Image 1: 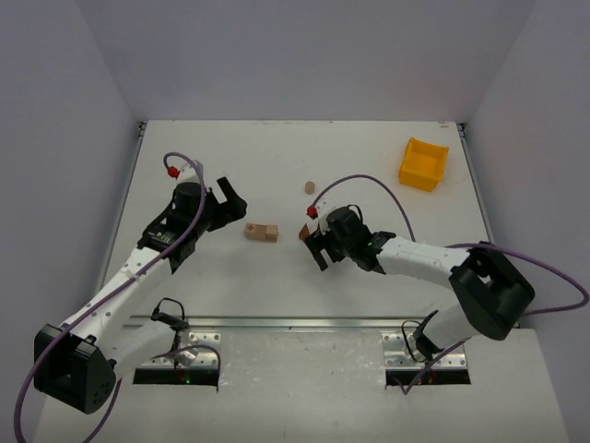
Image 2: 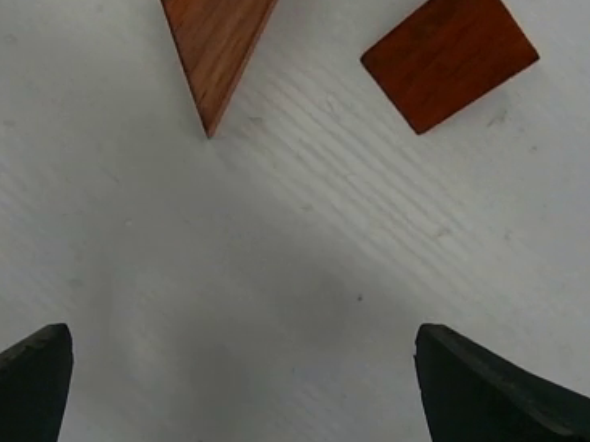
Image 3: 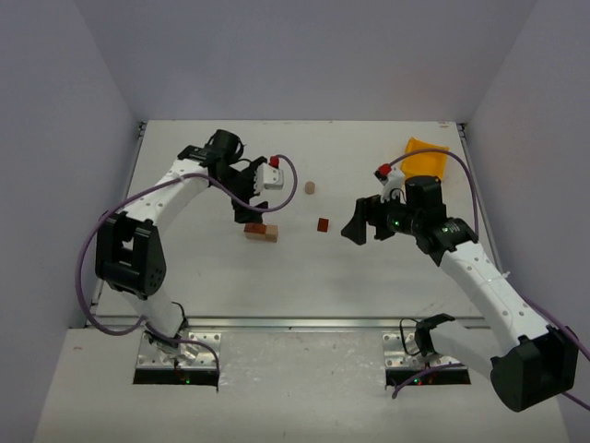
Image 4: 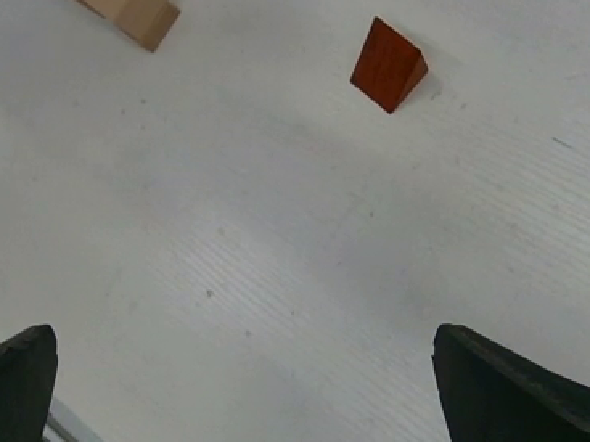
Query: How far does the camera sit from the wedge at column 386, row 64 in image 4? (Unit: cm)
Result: About 31.0 centimeters
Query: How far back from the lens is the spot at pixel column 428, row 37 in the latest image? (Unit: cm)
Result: About 32.0 centimeters
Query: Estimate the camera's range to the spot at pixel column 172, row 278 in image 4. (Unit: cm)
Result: About 35.6 centimeters
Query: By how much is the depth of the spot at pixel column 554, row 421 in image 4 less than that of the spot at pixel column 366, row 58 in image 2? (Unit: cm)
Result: 9.1 centimeters
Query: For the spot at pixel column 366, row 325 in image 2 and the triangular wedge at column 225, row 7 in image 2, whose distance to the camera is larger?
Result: The spot at pixel column 366, row 325 in image 2
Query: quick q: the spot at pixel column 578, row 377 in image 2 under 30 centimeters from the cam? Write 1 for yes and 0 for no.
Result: 1
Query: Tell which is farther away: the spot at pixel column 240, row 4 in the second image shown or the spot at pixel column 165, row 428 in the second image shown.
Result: The spot at pixel column 165, row 428 in the second image shown
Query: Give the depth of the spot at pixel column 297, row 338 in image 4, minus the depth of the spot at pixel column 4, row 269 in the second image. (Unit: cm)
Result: 15.0 centimeters
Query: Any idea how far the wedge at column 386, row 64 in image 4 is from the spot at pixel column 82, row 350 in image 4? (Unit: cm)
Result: About 23.8 centimeters
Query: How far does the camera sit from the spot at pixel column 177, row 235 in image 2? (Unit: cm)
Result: About 18.3 centimeters
